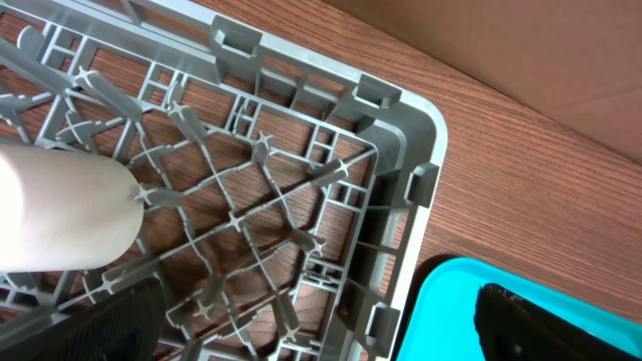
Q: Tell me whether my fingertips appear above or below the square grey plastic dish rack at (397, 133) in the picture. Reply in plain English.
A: In the picture, the fingertips are below the square grey plastic dish rack at (397, 133).
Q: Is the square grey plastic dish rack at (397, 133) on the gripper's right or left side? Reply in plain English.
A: Measured against the claw, the square grey plastic dish rack at (397, 133) lies right.
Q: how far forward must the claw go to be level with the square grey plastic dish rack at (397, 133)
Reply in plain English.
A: Measured along the approach axis, the fingertips are short of the square grey plastic dish rack at (397, 133) by 6.9 in.
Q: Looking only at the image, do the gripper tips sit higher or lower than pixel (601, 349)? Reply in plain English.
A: The gripper tips are higher in the image.
